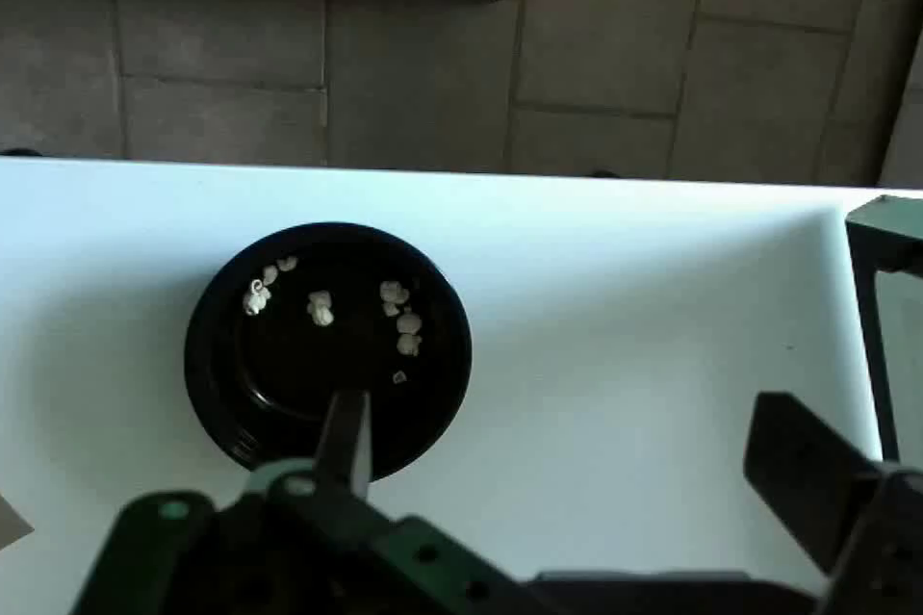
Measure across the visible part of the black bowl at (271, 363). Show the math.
True span ≈ 17.6 cm
Edge pixels: (186, 338), (470, 358)
Span in pixels = sqrt((470 - 186)^2 + (358 - 338)^2) = 285 px
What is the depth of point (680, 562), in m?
0.629
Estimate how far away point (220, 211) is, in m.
0.450
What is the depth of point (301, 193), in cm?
45.5
